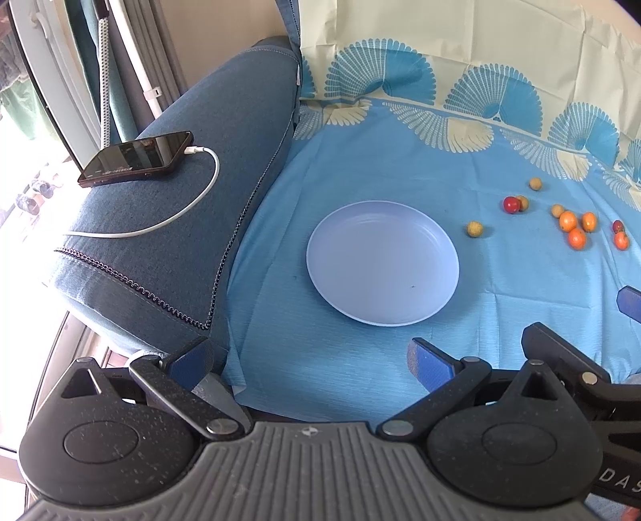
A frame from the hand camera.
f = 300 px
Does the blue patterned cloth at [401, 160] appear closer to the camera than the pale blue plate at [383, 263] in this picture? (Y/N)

N

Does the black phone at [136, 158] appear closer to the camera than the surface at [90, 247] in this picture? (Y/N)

N

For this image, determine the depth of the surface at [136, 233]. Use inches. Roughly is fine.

9 inches

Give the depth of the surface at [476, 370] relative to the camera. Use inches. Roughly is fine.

3 inches

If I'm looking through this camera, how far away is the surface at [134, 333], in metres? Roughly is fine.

0.23 metres

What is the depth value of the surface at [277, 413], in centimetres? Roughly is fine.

30 centimetres

